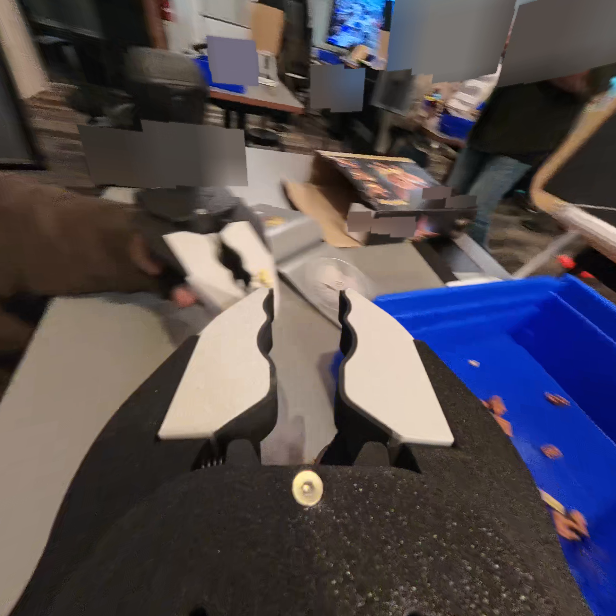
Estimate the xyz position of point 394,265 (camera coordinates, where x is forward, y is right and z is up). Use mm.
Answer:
(477, 159, 79)

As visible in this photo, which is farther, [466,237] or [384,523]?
[466,237]

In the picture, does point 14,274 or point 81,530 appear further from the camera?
point 14,274

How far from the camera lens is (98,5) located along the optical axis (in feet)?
5.24

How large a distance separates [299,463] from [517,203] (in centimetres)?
463.7

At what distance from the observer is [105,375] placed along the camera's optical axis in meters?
0.25

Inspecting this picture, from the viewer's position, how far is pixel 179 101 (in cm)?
16.1

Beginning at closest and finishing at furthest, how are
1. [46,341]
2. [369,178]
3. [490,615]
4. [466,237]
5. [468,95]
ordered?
[490,615] < [46,341] < [369,178] < [466,237] < [468,95]

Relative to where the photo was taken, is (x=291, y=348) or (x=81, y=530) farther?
(x=291, y=348)

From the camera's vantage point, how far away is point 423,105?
6.705ft

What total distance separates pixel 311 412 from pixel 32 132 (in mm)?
856

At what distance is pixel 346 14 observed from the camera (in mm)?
4389

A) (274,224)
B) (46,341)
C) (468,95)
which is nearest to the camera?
(46,341)

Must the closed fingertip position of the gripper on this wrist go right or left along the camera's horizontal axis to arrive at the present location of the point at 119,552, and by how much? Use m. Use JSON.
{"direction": "left", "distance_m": 0.030}

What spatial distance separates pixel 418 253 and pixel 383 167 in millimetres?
229

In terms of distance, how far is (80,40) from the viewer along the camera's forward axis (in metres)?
1.66

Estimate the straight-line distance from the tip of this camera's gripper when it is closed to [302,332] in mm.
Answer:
191

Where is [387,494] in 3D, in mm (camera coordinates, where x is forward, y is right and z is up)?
(49, 15, -36)

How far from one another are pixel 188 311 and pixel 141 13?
8.363 feet

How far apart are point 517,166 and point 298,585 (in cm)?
182.3

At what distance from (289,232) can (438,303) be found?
0.838 ft

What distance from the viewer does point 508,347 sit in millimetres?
347

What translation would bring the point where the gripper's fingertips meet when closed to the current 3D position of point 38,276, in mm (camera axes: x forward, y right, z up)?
(125, -280, 24)

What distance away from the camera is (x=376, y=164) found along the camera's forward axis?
0.60m

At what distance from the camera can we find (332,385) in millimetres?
291

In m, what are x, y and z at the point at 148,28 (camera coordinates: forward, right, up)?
(1.742, -1.076, 1.883)

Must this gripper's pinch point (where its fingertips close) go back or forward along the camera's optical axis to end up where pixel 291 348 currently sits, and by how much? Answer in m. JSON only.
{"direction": "forward", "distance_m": 0.167}
